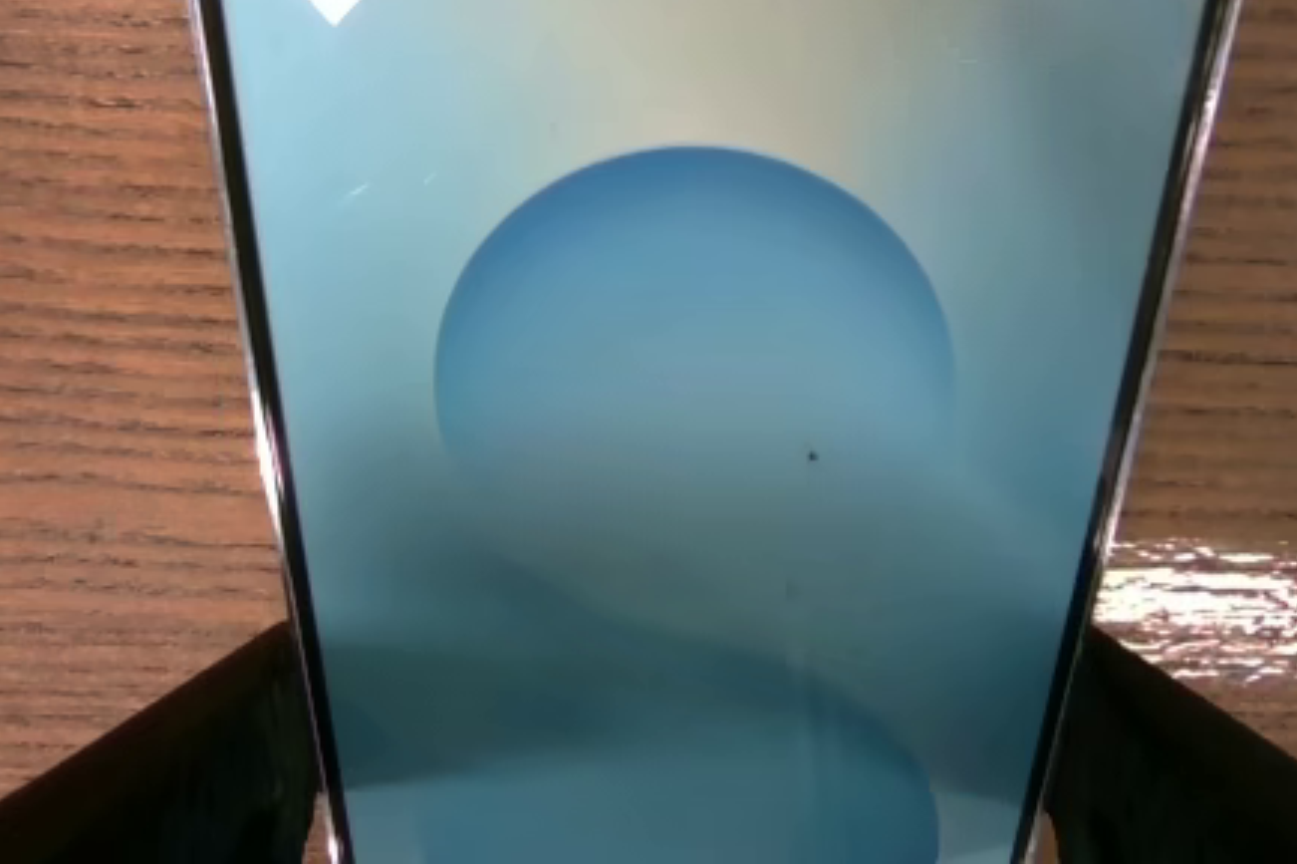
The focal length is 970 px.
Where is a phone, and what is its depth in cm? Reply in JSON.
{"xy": [712, 76], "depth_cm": 7.1}
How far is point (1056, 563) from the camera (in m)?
0.086
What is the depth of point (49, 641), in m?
0.097
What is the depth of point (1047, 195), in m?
0.075
